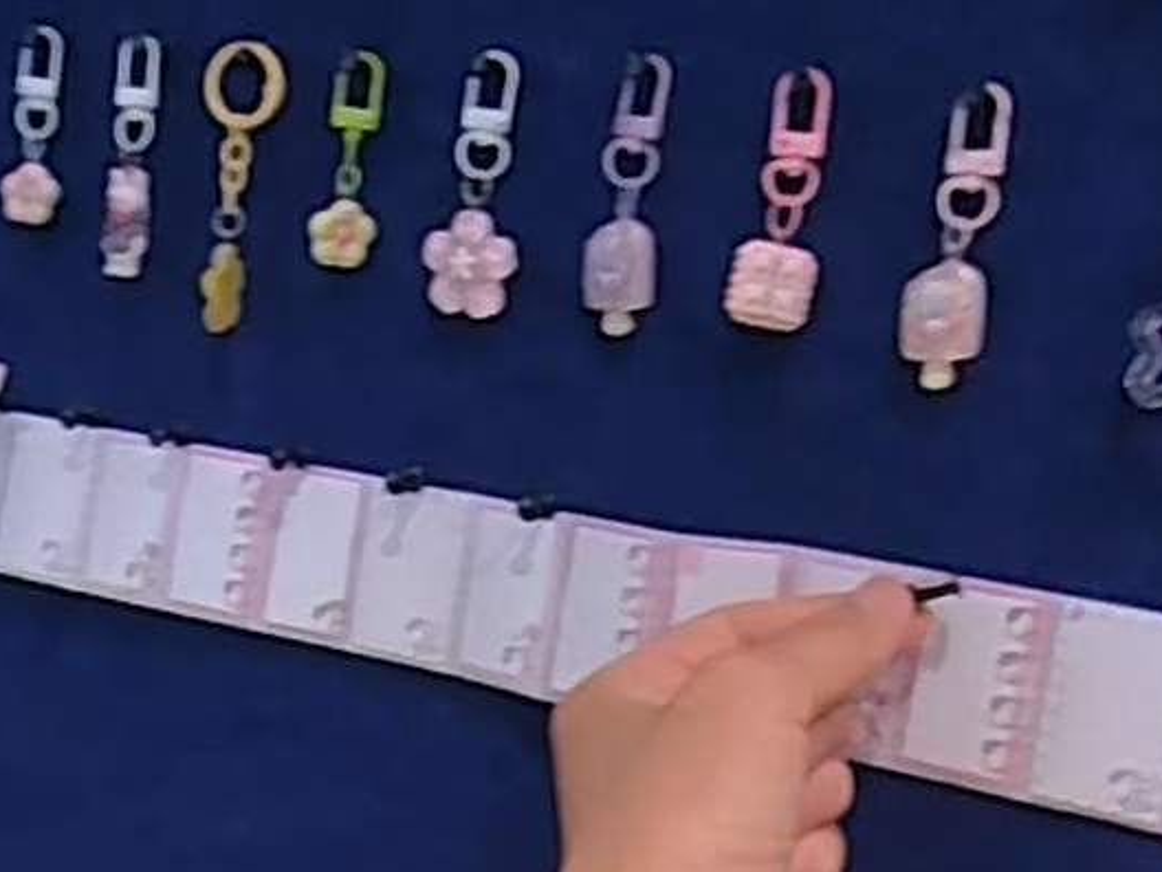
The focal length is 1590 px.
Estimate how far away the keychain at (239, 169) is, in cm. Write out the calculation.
Opposite edges: (237, 38), (235, 328)
True size ≈ 8.3 cm
Size in pixels = √((237 − 235)² + (328 − 38)²) = 290 px
Depth = focal length × true size ÷ size in pixels = 1590 × 8.3 ÷ 290 = 45.5 cm
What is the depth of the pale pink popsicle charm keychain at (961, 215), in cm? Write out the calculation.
Opposite edges: (983, 82), (939, 392)
True size ≈ 7.3 cm
Size in pixels = √((983 − 939)² + (392 − 82)²) = 313 px
Depth = focal length × true size ÷ size in pixels = 1590 × 7.3 ÷ 313 = 37.1 cm
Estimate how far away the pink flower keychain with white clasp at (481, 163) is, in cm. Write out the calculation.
Opposite edges: (482, 49), (477, 321)
True size ≈ 7.3 cm
Size in pixels = √((482 − 477)² + (321 − 49)²) = 272 px
Depth = focal length × true size ÷ size in pixels = 1590 × 7.3 ÷ 272 = 42.7 cm
